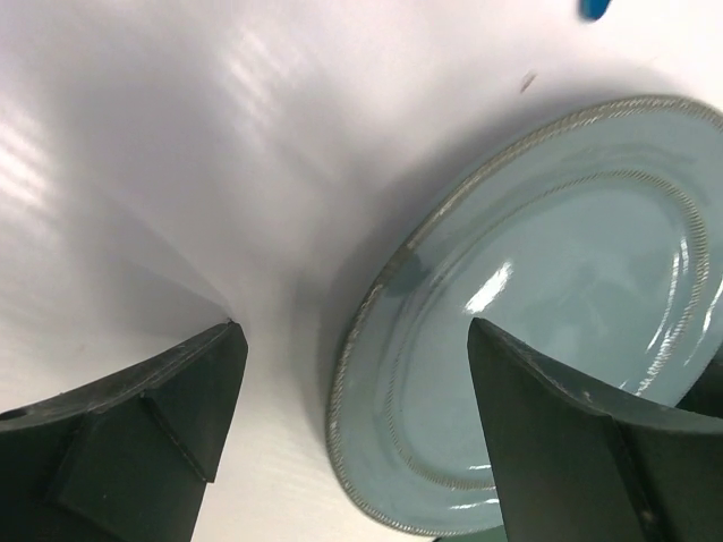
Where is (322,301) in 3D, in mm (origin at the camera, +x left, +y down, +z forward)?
(14, 11, 157)

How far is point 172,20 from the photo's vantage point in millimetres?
110

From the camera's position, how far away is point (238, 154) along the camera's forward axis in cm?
12.7

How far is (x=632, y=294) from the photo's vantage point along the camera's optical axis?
0.699ft

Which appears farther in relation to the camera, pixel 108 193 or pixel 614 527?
pixel 108 193

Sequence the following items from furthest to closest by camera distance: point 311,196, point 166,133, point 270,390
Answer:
point 270,390
point 311,196
point 166,133

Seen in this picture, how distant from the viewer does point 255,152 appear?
0.421 feet

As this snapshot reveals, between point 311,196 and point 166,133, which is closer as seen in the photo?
point 166,133

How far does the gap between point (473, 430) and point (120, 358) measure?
158mm

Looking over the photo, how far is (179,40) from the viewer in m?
0.11

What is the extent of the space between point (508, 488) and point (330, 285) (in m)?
0.08

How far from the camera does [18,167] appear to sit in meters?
0.11

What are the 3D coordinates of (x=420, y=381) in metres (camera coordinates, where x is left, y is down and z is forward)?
(-0.025, 0.047, 0.188)

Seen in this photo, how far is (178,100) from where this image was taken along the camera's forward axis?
117mm

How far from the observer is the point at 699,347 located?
254 mm

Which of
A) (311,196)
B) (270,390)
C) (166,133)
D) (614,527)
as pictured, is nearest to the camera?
(614,527)

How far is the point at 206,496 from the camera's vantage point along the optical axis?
0.608ft

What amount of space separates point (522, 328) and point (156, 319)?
147 millimetres

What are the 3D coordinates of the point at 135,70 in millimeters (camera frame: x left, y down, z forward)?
(57, -50, 112)

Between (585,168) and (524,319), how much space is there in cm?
6.7

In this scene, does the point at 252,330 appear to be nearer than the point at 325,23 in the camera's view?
No

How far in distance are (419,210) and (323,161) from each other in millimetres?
39

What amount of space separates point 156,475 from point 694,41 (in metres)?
0.22
